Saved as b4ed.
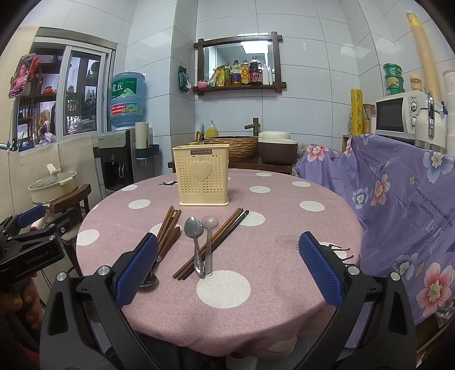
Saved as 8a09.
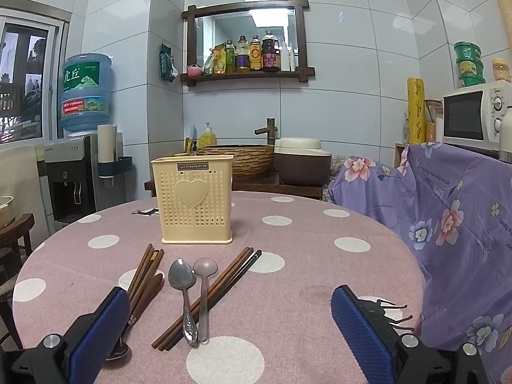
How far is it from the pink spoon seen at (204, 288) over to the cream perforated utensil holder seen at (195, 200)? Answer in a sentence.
The straight-line distance between the pink spoon seen at (204, 288) and the cream perforated utensil holder seen at (195, 200) is 17.2 cm.

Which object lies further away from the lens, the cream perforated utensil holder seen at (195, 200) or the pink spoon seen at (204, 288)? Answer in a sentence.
Comparing how far the cream perforated utensil holder seen at (195, 200) and the pink spoon seen at (204, 288) are from the camera, the farther is the cream perforated utensil holder.

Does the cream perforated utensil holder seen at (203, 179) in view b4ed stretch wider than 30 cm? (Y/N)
N

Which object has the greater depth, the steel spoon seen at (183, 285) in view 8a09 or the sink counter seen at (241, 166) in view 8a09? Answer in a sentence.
From the camera's viewpoint, the farther of the steel spoon seen at (183, 285) in view 8a09 and the sink counter seen at (241, 166) in view 8a09 is the sink counter.

